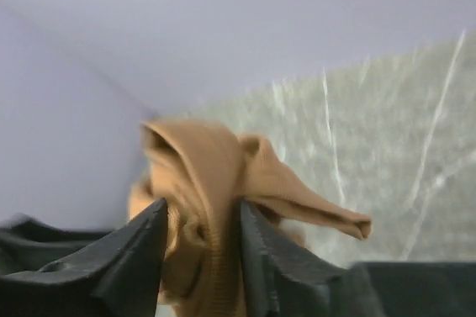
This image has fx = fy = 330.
Along the line the hand is pointing, how far ahead of the fingertips does the cloth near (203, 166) lie?
0.3 inches
